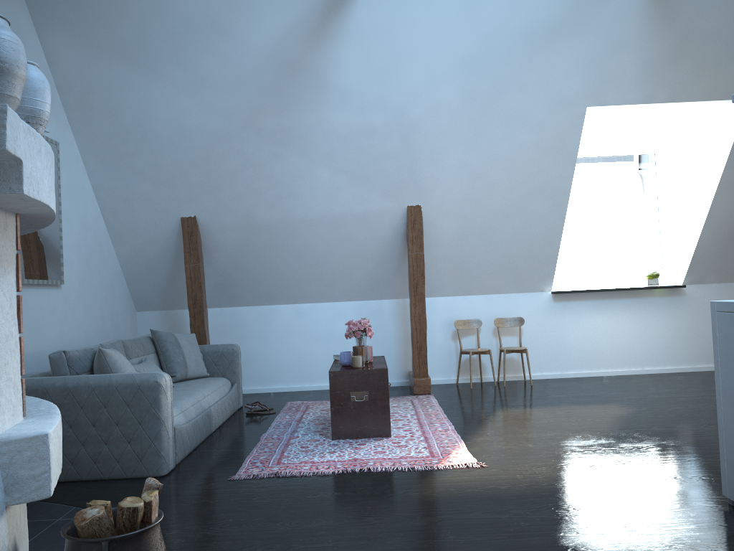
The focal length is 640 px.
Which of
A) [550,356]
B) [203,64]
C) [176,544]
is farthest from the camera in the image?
[550,356]

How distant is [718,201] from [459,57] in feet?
10.1

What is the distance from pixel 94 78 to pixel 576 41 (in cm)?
404

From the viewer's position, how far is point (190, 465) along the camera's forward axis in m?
4.01

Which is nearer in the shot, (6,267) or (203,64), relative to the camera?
(6,267)

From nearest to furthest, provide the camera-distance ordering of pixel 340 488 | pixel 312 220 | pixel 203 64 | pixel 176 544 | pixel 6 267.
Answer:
pixel 6 267
pixel 176 544
pixel 340 488
pixel 203 64
pixel 312 220

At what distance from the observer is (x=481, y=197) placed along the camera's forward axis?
20.3 ft

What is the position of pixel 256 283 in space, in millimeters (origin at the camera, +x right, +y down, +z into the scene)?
(-1183, 80, 6788)

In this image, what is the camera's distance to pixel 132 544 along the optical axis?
2.05 m

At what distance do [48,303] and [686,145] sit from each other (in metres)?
6.38

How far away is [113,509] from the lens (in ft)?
7.52

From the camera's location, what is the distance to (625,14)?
16.9ft

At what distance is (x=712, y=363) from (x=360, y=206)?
426 centimetres

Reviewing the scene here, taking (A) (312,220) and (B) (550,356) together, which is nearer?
(A) (312,220)

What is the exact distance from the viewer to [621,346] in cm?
698

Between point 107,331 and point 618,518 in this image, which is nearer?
point 618,518

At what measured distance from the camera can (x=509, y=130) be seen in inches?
227

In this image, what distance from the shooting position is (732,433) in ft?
9.17

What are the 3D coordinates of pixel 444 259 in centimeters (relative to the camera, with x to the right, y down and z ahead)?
(81, -17, 667)

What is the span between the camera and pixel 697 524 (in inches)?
105

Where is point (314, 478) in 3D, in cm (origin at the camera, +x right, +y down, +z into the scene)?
(-30, 115, 360)

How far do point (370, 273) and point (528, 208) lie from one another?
5.74ft

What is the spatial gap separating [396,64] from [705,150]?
11.0ft
